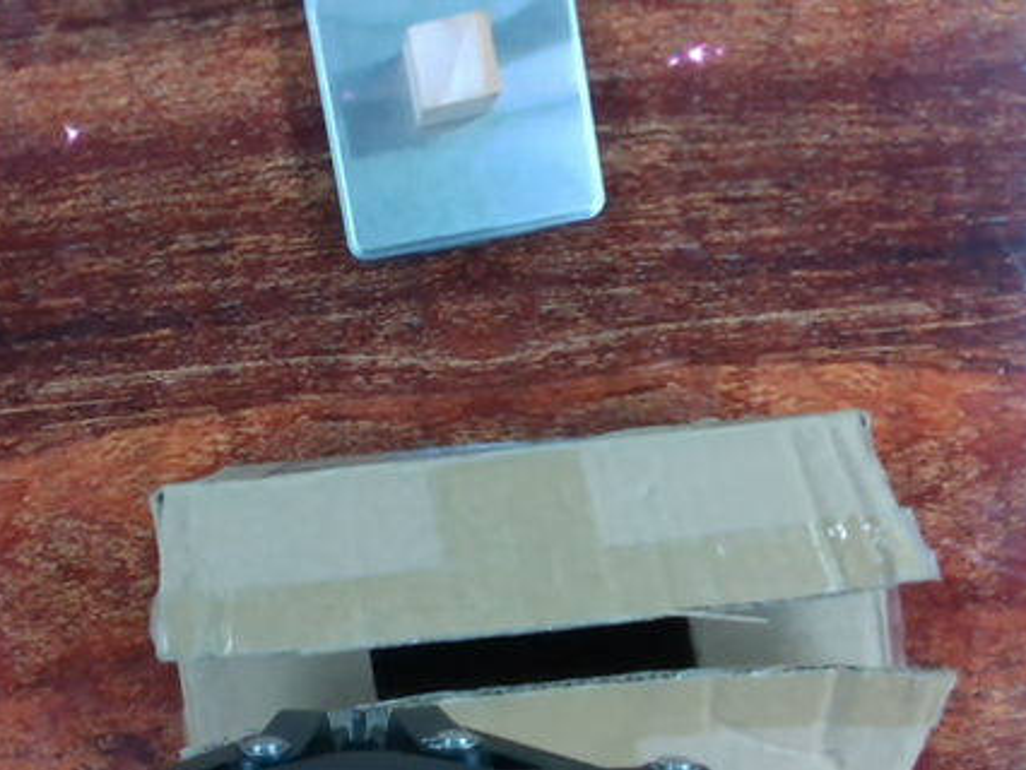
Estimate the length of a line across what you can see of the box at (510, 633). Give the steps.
Real span ≈ 21.1 cm
Edges: (182, 664), (897, 597)
Span in pixels = √((897 - 182)² + (664 - 597)²) = 718 px
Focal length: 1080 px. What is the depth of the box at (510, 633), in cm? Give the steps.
Distance from the camera = focal length · real span / span in pixels = 1080 · 21.1 / 718 = 31.7 cm
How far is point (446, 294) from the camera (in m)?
0.46
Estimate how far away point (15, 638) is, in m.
0.47
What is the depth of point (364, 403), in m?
0.46
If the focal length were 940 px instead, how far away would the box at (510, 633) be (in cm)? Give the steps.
Distance from the camera = focal length · real span / span in pixels = 940 · 21.1 / 718 = 27.6 cm
